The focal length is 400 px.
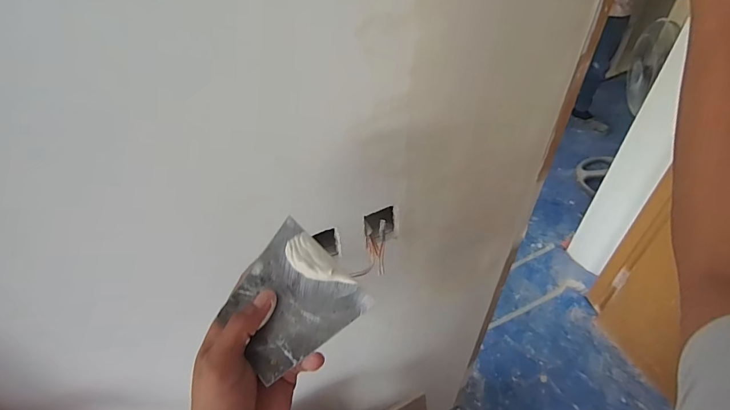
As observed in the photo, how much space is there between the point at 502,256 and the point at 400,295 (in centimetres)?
27.0

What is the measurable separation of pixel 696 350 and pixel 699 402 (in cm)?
3.3

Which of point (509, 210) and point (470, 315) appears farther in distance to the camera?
point (470, 315)

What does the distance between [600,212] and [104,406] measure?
200.6cm

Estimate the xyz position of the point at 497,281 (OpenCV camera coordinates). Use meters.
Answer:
(0.328, 0.189, 0.978)

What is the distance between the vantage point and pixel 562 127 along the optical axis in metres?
0.680

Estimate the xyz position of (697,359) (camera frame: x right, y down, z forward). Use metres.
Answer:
(0.219, 0.102, 0.261)

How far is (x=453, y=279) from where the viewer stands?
864 millimetres

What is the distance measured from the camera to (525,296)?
195.9cm

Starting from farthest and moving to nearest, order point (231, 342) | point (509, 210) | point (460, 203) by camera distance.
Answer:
point (509, 210), point (460, 203), point (231, 342)

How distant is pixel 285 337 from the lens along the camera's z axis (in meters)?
0.306

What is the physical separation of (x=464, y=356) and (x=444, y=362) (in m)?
0.090

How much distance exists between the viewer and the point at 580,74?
615 millimetres

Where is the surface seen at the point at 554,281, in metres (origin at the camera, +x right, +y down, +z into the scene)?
(0.971, 0.390, 2.026)

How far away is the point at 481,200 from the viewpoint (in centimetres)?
72.9

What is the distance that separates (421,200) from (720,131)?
367mm

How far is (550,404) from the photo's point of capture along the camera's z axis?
157.9 cm

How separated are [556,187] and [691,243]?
241.7cm

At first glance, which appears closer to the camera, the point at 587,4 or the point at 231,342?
the point at 231,342

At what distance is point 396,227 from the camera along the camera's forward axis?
2.076 feet

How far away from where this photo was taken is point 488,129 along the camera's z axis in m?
0.578

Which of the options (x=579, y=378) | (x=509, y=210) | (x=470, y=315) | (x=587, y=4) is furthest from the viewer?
(x=579, y=378)

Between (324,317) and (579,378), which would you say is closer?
(324,317)
